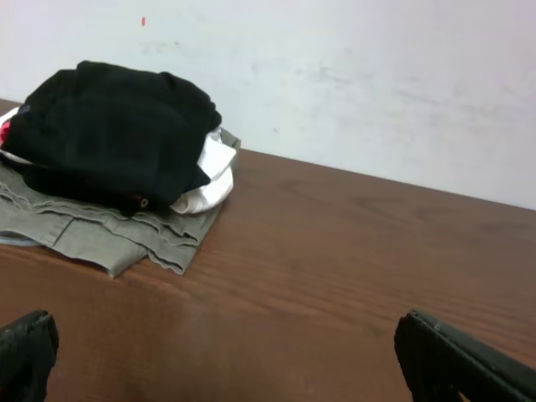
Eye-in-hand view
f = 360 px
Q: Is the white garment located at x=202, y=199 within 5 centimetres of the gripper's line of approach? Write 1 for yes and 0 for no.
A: 0
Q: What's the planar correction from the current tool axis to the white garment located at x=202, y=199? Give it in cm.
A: left 2.9 centimetres and down 9.1 centimetres
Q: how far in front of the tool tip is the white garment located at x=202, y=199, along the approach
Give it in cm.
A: 26.8 centimetres
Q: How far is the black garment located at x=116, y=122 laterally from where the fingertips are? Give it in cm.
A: left 11.0 centimetres
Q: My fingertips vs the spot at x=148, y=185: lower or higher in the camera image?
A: lower
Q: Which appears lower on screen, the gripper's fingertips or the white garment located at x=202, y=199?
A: the gripper's fingertips
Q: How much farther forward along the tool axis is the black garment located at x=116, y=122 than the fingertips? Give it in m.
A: 0.277 metres
